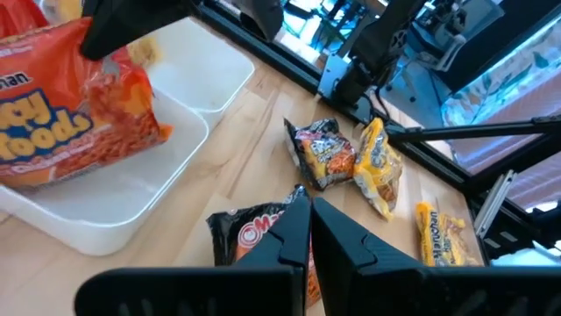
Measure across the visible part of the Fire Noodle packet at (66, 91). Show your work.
Actual size ≈ 11.0 cm
Edge pixels: (47, 28), (90, 170)
Apparent size = sqrt((90 - 47)^2 + (170 - 28)^2) = 148 px
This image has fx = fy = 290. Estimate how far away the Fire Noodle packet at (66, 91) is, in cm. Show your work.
Distance = focal length * actual size / apparent size = 290 * 11.0 / 148 = 21.6 cm
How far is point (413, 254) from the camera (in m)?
0.445
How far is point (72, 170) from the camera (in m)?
0.231
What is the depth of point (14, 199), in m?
0.198
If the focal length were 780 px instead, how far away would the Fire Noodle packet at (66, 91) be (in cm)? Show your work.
Distance = focal length * actual size / apparent size = 780 * 11.0 / 148 = 58.0 cm
